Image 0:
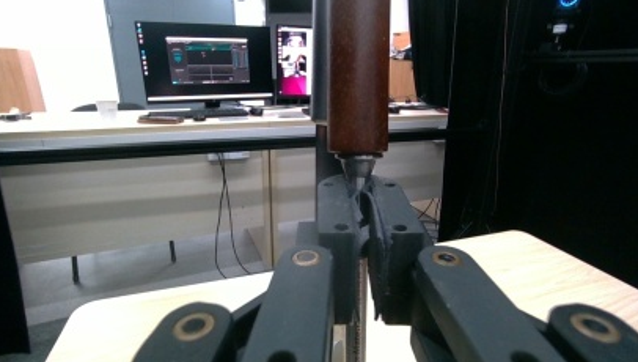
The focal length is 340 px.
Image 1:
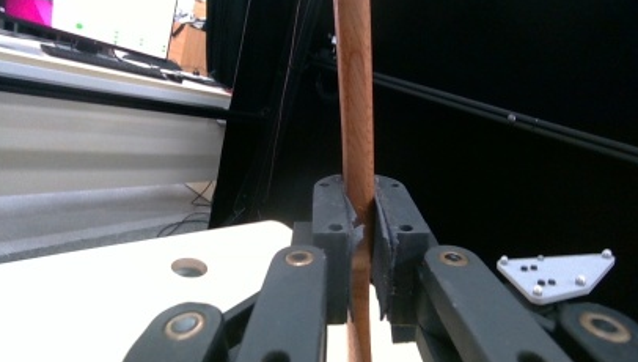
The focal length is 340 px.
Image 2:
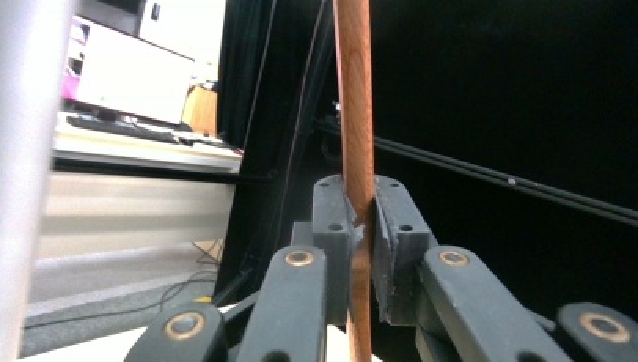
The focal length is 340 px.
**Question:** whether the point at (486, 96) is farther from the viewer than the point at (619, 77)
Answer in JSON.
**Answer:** {"answer": true}

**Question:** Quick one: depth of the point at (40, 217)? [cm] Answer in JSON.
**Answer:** {"answer_cm": 10.3}

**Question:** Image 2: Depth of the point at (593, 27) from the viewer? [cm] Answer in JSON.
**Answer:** {"answer_cm": 92.7}

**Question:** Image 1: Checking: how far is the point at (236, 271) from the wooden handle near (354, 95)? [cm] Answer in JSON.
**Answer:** {"answer_cm": 45.1}

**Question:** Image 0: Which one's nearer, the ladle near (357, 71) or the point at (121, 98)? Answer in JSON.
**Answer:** {"answer": "ladle near (357, 71)"}

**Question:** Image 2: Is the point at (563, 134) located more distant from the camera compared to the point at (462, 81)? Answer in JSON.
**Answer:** {"answer": false}

